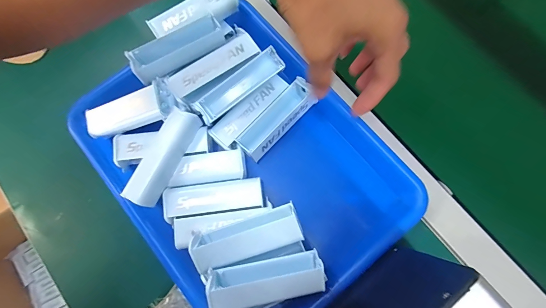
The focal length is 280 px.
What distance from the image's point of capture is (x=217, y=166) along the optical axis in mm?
298

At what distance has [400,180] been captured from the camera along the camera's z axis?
294mm

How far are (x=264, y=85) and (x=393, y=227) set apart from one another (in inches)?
7.94

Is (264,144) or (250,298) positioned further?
(264,144)

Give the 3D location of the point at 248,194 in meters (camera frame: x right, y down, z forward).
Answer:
(-0.025, 0.041, 0.288)

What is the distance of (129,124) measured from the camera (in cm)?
30.0

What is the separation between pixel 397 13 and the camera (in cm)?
18.6

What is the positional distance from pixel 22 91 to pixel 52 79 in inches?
1.50

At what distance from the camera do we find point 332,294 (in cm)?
26.8

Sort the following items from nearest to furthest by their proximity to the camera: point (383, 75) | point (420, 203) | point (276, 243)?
point (383, 75)
point (276, 243)
point (420, 203)

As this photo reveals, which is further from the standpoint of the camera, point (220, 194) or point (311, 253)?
point (220, 194)

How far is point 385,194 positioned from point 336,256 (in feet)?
0.272

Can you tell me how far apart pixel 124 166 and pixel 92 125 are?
0.057 m

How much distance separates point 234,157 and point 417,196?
0.191 m

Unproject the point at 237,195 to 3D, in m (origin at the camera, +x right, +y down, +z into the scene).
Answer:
(-0.036, 0.043, 0.289)

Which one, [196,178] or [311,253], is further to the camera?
[196,178]

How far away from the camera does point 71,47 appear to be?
14.50 inches

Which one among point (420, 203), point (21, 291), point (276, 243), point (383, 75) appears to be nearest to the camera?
point (383, 75)

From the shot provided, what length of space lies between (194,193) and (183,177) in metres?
0.022

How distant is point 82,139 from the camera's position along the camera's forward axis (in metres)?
0.314

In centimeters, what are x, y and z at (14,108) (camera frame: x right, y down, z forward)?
(-34.6, -6.0, 37.6)

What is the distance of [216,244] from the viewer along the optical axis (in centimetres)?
25.3

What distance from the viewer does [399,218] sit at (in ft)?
0.935
